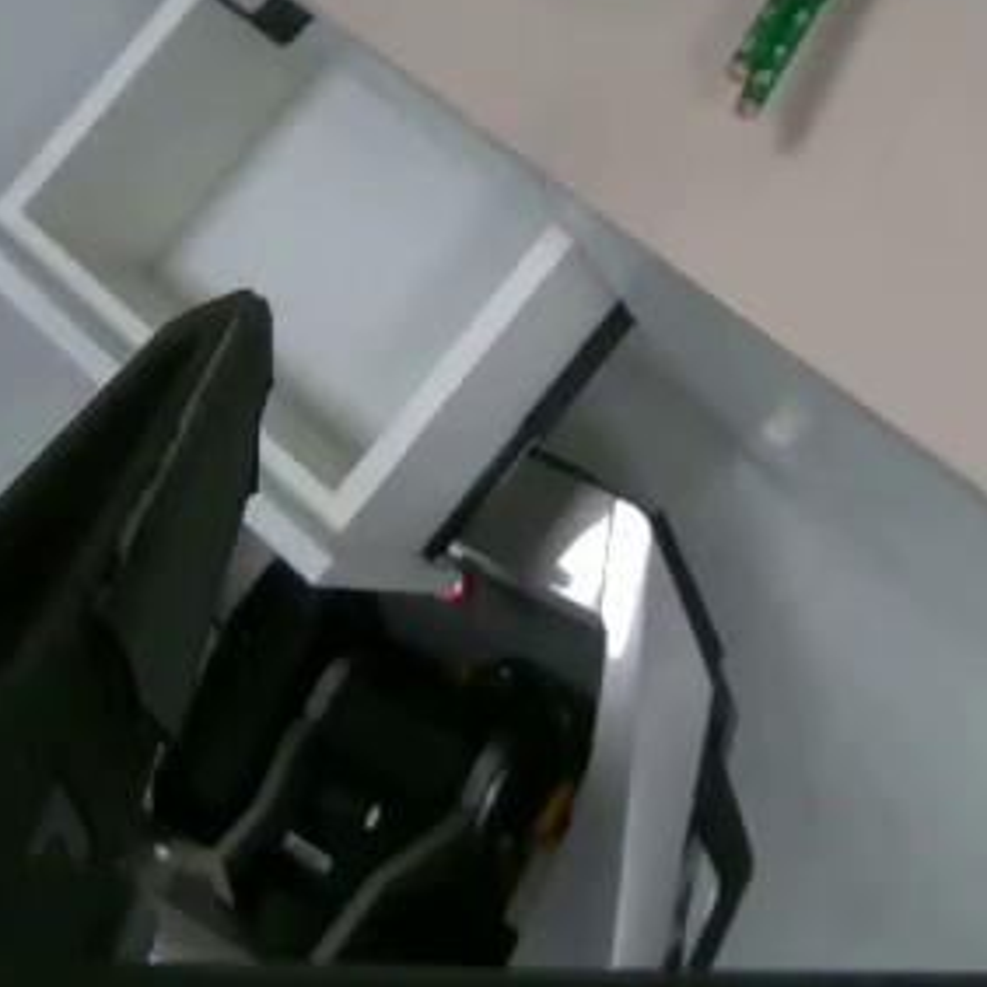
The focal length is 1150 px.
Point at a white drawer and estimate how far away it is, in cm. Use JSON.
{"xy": [253, 166], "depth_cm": 83.5}
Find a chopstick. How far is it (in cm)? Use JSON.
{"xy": [789, 33], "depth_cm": 32.1}
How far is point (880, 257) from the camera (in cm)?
31.7
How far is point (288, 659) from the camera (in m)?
0.972
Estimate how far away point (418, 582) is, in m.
0.782
